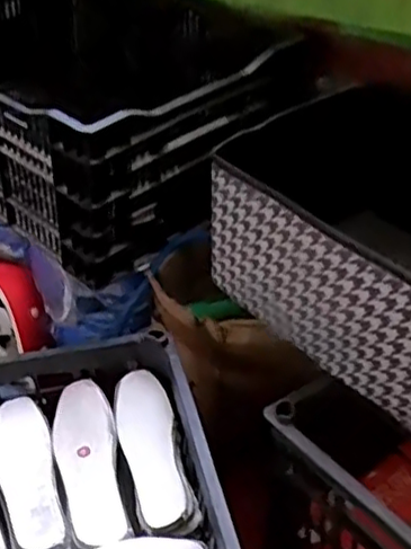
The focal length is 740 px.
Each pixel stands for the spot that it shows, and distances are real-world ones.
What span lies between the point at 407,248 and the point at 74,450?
1.891 ft

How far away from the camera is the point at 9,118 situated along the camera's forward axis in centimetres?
93.6

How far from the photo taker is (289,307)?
0.821 metres

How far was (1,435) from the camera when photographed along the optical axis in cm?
85.0

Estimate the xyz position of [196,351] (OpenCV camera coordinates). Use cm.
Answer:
(-1.2, 9.8, 93.9)

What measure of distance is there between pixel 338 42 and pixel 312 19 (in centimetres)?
4.7

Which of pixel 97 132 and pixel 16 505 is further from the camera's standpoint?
pixel 97 132

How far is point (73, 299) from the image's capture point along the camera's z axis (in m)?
1.077

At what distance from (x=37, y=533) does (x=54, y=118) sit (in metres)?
0.443

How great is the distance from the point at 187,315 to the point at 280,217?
0.223 metres

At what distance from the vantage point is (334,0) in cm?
104.7

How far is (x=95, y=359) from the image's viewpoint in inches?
35.55

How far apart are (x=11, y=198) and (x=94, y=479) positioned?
43.8 centimetres

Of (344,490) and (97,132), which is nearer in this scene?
(344,490)

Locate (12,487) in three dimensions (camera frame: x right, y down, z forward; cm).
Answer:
(-21.5, 23.7, 79.6)

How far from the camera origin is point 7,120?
3.074 ft

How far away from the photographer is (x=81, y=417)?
2.806 feet

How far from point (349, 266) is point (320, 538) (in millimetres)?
337

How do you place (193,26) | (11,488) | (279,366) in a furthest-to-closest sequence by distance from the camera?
1. (193,26)
2. (279,366)
3. (11,488)

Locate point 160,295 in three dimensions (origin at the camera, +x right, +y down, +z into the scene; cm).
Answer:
(-5.8, 2.8, 94.7)

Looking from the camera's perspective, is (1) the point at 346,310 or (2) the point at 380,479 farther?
(2) the point at 380,479

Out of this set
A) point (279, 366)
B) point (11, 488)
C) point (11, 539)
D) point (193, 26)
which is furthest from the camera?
point (193, 26)

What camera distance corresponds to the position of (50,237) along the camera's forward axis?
1.109m
